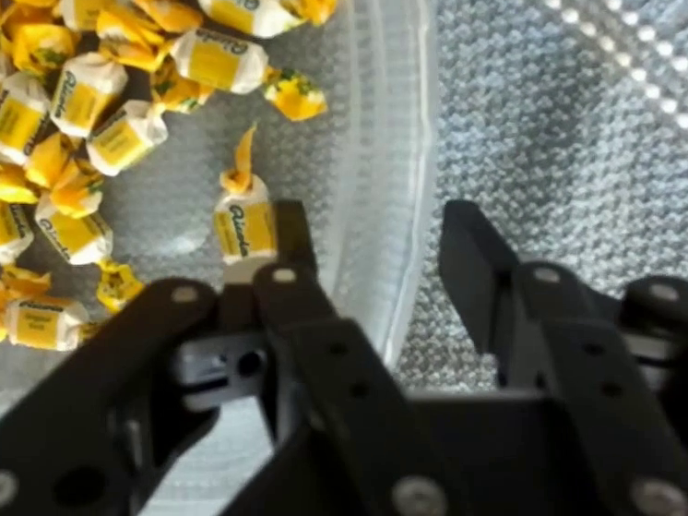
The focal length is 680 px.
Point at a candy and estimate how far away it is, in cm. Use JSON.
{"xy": [77, 90], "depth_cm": 18.4}
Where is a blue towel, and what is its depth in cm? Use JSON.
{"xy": [521, 156], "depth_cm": 18.0}
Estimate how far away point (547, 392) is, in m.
0.100
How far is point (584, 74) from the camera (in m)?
0.170
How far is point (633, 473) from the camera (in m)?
0.074
